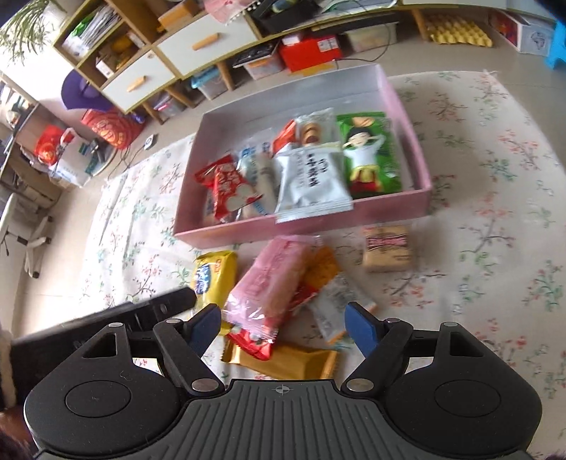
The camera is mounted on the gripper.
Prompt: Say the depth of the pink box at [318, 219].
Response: Close to 22.6 centimeters.

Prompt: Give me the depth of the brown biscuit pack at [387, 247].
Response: Roughly 20.0 centimeters.

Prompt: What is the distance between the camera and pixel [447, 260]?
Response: Its depth is about 19.3 centimeters.

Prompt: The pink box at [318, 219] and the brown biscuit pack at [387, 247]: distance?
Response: ~6.4 centimeters

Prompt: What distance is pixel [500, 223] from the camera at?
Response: It's about 18.0 centimeters away.

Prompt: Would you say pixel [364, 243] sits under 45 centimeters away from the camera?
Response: Yes.

